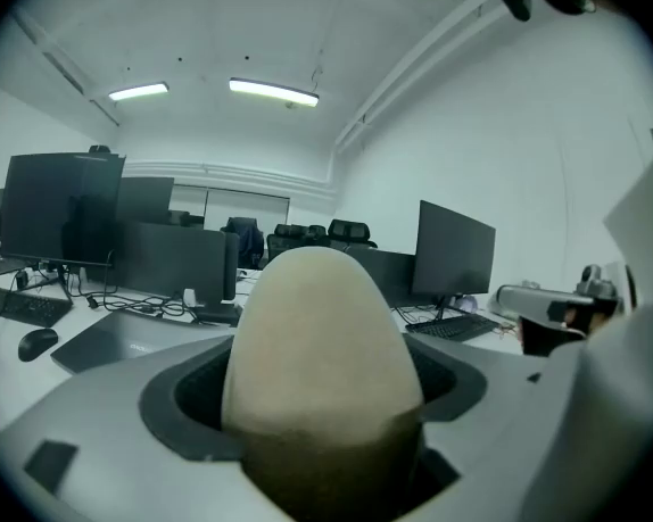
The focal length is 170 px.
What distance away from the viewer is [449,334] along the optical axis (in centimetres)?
48.6

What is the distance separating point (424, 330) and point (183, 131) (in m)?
4.47

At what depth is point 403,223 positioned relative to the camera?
1.72m

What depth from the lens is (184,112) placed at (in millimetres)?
1983

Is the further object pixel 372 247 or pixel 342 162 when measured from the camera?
pixel 342 162

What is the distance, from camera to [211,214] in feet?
9.63

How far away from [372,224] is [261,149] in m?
2.52

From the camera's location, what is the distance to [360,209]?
8.352 ft

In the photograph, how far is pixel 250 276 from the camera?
3.028 ft

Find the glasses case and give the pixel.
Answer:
(320, 356)

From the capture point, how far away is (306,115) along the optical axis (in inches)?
95.04

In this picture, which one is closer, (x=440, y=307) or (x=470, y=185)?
(x=440, y=307)

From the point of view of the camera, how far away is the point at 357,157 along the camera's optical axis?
267.8cm

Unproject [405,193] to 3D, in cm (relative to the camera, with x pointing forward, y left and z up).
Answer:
(168.2, -85.8, 71.3)

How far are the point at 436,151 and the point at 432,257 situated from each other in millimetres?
1344

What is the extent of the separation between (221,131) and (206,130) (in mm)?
315

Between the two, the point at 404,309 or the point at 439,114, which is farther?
the point at 439,114

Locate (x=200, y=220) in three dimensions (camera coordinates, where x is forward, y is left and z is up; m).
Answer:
(2.862, 2.487, 0.785)
